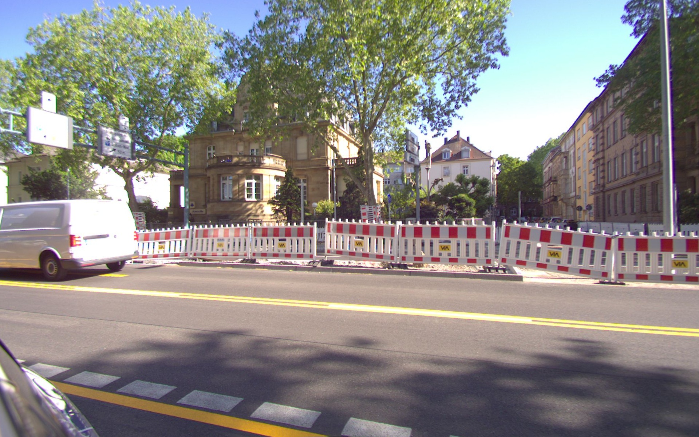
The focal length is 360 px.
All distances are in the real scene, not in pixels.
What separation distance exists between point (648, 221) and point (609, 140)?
15017 mm

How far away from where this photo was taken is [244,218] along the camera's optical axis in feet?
106

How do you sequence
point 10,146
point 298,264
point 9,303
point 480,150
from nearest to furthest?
1. point 9,303
2. point 298,264
3. point 10,146
4. point 480,150

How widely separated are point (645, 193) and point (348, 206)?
24.1m

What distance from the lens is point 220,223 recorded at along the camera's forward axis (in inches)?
1227

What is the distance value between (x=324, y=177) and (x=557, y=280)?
2795 centimetres

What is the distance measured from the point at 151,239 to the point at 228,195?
24633mm

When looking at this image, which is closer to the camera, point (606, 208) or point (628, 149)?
point (628, 149)

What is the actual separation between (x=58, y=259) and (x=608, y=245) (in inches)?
483

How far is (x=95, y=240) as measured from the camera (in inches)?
327

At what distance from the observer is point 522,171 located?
6467cm

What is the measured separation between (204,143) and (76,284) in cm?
3372

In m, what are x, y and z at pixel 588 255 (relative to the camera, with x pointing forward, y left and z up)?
(16.92, -11.41, -1.74)

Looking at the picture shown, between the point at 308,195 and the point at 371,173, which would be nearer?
the point at 371,173

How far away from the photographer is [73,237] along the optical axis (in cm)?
851

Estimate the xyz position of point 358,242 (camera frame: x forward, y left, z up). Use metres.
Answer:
(22.77, -0.92, -1.54)

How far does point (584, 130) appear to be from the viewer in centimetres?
4932

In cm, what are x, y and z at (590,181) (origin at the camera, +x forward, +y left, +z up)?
(4639, -3151, 449)

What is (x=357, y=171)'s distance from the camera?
25.0 m

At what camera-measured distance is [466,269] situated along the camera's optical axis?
10.6 metres

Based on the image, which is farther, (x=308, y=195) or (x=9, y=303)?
(x=308, y=195)

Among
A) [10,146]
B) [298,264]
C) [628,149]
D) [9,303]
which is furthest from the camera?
[10,146]

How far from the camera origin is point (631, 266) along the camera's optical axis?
11789 millimetres
